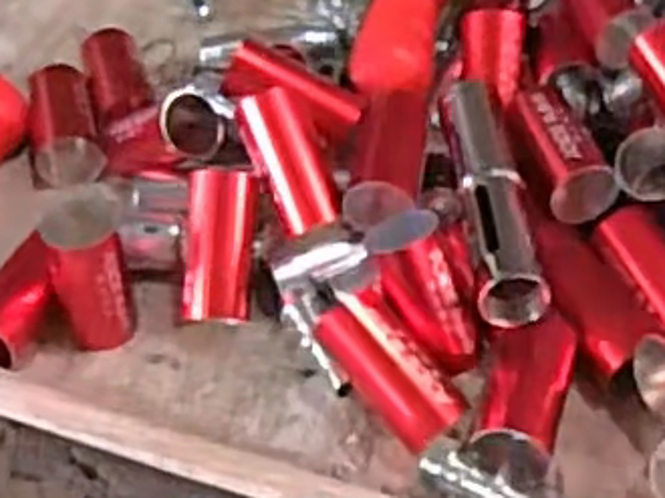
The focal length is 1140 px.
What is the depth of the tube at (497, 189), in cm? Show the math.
Endpoints: (474, 81), (517, 328)
Physical size ~ 10.4 cm
Size in pixels = sqrt((517 - 474)**2 + (328 - 81)**2) = 251 px
Distance = focal length * physical size / size in pixels = 1140 * 10.4 / 251 = 47.2 cm
